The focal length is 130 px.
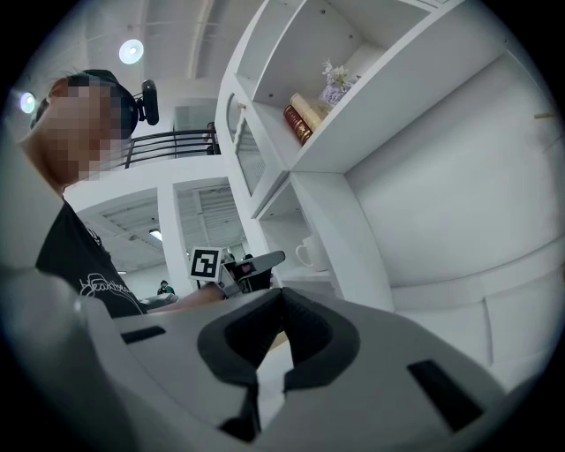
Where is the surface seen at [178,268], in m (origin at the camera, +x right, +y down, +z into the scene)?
(-1.109, 0.483, 1.169)

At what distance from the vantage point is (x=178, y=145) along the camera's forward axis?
1829mm

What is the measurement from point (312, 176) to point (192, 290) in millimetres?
1556

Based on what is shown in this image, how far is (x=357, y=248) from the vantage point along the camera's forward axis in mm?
304

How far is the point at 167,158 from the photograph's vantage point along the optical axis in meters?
1.77

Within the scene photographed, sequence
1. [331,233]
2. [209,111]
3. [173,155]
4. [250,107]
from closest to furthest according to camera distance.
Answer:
1. [331,233]
2. [250,107]
3. [173,155]
4. [209,111]

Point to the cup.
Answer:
(312,252)

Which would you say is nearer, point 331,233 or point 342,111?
point 342,111

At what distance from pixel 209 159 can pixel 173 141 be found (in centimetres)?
105.8

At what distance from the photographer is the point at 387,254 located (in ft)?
1.15

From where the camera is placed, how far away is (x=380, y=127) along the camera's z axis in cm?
21.9

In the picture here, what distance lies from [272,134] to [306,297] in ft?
1.22

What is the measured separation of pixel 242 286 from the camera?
24.9 centimetres

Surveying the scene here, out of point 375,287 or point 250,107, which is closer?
point 375,287

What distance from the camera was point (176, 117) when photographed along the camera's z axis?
2.17 metres

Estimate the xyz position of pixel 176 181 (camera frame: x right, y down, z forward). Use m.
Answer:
(-1.416, -0.560, 1.448)

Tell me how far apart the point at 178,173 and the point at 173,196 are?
36.8 cm

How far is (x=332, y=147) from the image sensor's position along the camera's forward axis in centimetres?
25.4
